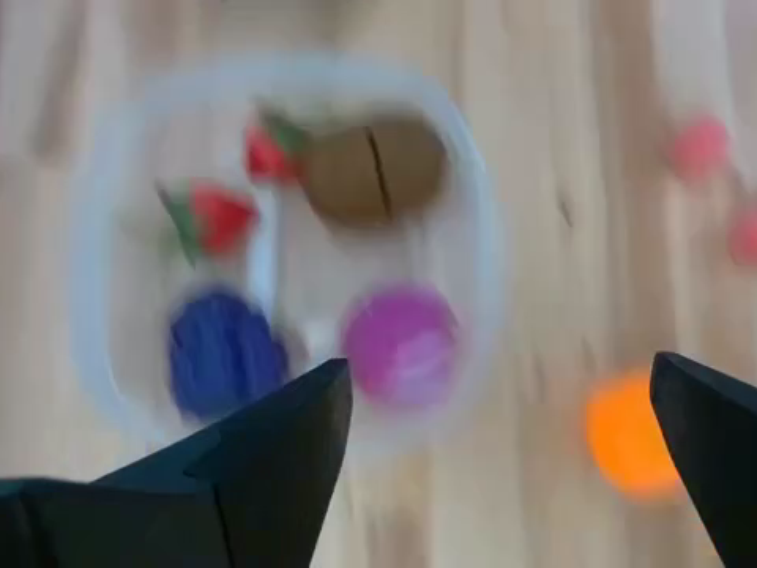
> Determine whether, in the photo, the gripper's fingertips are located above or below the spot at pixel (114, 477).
The gripper's fingertips appear above the spot at pixel (114, 477) in the photo.
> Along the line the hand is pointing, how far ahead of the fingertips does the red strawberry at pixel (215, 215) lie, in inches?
Something like 5.0 in.
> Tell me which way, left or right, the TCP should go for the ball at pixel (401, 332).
I'm going with left.
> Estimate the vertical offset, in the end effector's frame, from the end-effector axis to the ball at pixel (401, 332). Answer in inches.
It's 1.2 in down.
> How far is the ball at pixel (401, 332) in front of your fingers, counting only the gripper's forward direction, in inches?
Still 3.5 in.
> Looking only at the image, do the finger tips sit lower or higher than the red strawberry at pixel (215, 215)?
The finger tips are lower in the image.
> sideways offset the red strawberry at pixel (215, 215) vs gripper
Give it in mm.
Something like 116 mm left.
